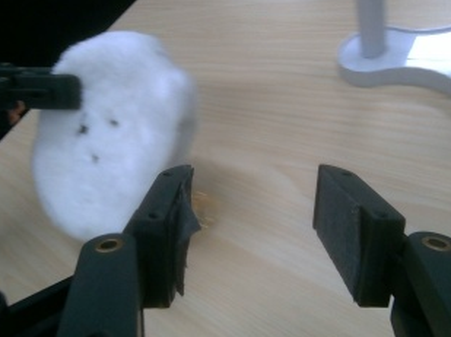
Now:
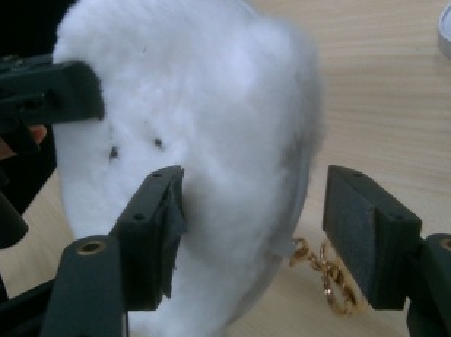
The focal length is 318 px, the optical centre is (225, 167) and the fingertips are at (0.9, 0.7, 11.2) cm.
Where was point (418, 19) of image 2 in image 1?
[326, 48]
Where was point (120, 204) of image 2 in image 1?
[82, 161]
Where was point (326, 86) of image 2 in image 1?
[253, 94]
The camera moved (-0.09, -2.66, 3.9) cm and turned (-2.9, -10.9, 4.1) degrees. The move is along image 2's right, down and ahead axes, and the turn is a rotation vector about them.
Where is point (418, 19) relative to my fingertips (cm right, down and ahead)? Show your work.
In image 1: (326, 48)
Lens distortion: small
With the camera's turn undone = (326, 48) rotated by (2.9, 10.9, -4.1) degrees = (390, 8)
Parallax in x = 390 - 418 = -28 px
Pixels from centre = 390 - 225 = 165 px
Depth = (focal length × move right - pixels from centre × move ahead) / parallax = (318 × (-0.09) - 165 × 3.9) / (-28) = (-28.62 - 643.5) / (-28) = -672.12 / (-28) = 24.0 cm
Right of the camera ≈ 14.7 cm
Down from the camera ≈ -11.3 cm
From the fingertips = (right, down, depth) - fingertips = (14.7, -11.3, 24.0) - (0.9, 0.7, 11.2) = (13.8, -12.0, 12.8) cm
Would closing now pinch that exact spot? no
